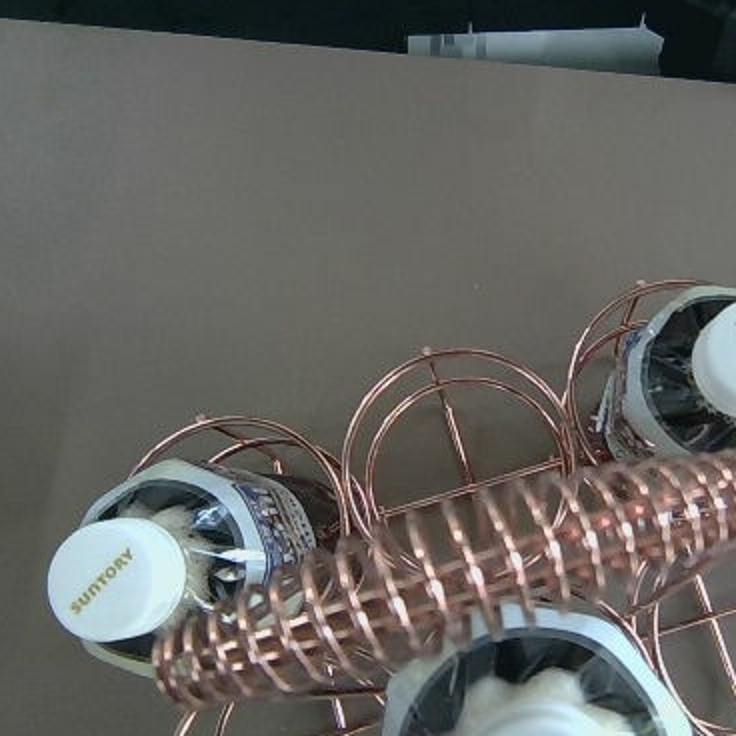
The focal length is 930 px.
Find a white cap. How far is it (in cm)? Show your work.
Pixel: (119, 573)
Edges: (49, 580), (185, 580)
Apparent size = 185 - 49 = 136 px
Real size ≈ 3.3 cm
Depth = focal length × real size / apparent size = 930 × 3.3 / 136 = 22.6 cm
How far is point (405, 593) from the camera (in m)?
0.158
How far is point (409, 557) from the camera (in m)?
0.169
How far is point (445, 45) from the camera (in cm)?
58.1
